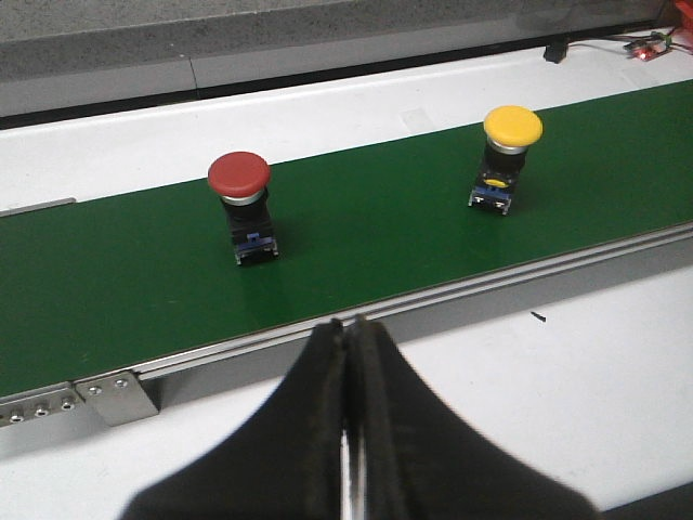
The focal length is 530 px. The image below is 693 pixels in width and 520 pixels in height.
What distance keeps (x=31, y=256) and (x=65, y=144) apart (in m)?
0.209

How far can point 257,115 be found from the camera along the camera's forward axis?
575mm

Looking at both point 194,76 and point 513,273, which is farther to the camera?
point 194,76

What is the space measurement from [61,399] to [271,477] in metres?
0.309

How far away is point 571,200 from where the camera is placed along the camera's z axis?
406 millimetres

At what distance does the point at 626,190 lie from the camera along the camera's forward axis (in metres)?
0.412

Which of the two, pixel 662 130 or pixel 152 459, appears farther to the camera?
pixel 662 130

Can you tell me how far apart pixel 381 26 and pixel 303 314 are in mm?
364

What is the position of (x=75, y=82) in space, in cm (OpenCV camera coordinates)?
(-27.7, -15.6, 54.5)

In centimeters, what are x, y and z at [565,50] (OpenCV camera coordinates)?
(26.0, -22.1, 63.7)

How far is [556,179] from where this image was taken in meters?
0.420

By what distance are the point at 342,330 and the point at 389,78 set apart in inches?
21.33

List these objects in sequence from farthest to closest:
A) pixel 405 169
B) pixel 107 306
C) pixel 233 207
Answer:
pixel 405 169 > pixel 107 306 > pixel 233 207

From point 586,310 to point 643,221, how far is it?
82mm

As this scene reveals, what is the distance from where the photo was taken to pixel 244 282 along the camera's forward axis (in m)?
0.361

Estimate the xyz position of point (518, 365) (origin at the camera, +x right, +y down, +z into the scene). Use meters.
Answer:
(0.127, 0.096, 0.396)

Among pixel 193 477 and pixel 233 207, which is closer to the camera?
pixel 193 477

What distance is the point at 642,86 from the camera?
607mm

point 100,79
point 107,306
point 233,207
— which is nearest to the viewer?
point 233,207

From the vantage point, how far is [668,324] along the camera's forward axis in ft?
1.372

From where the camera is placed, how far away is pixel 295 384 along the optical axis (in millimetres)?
90

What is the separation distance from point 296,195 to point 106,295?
0.151 meters

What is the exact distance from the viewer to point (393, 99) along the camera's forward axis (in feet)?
1.948
